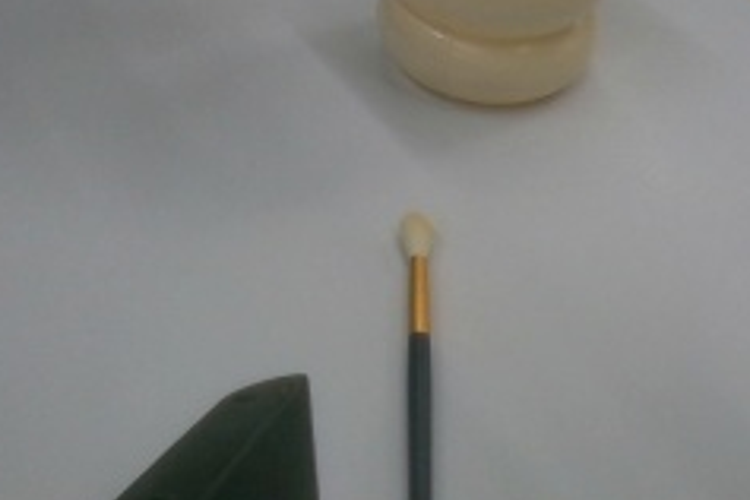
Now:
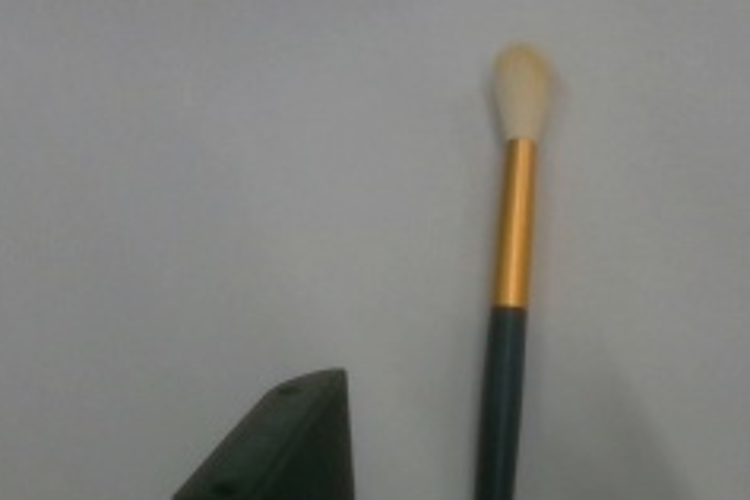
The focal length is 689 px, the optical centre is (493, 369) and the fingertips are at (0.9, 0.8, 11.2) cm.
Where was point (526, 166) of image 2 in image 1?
[423, 269]
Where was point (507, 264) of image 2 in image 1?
[416, 314]
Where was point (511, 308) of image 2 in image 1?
[422, 335]
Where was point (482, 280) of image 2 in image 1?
[401, 327]
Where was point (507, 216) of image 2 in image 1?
[414, 291]
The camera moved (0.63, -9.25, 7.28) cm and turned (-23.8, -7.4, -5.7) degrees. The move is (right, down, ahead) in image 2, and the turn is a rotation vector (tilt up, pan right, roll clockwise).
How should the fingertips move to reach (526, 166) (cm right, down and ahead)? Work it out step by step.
Same point in image 1: (423, 269)
Lens distortion: small
With the camera's turn undone = (423, 269) rotated by (23.8, 7.4, 5.7) degrees = (537, -64)
Shift in y = -64 - 166 = -230 px
Pixels from centre = -64 - 369 = -433 px
Depth = (focal length × move down - pixels from centre × move ahead) / shift = (689 × (-9.25) - (-433) × 7.28) / (-230) = (-6373.25 - (-3152.24)) / (-230) = -3221.01 / (-230) = 14.0 cm
Right of the camera = (x - centre x) × depth / focal length = (526 - 493) × 14.0 / 689 = 0.7 cm
Down from the camera = (y - centre y) × depth / focal length = (166 - 369) × 14.0 / 689 = -4.1 cm
Offset = (right, down, depth) - fingertips = (0.7, -4.1, 14.0) - (0.9, 0.8, 11.2) = (-0.2, -4.9, 2.8) cm
Between the fingers? no
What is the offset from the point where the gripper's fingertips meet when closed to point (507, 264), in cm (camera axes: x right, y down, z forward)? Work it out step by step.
Same point in image 1: (416, 314)
Lens distortion: small
With the camera's turn undone = (416, 314) rotated by (23.8, 7.4, 5.7) degrees = (525, -6)
Shift in y = -6 - 264 = -270 px
Pixels from centre = -6 - 369 = -375 px
Depth = (focal length × move down - pixels from centre × move ahead) / shift = (689 × (-9.25) - (-375) × 7.28) / (-270) = (-6373.25 - (-2730)) / (-270) = -3643.25 / (-270) = 13.5 cm
Right of the camera = (x - centre x) × depth / focal length = (507 - 493) × 13.5 / 689 = 0.3 cm
Down from the camera = (y - centre y) × depth / focal length = (264 - 369) × 13.5 / 689 = -2.1 cm
Offset = (right, down, depth) - fingertips = (0.3, -2.1, 13.5) - (0.9, 0.8, 11.2) = (-0.6, -2.9, 2.3) cm
Between the fingers? no
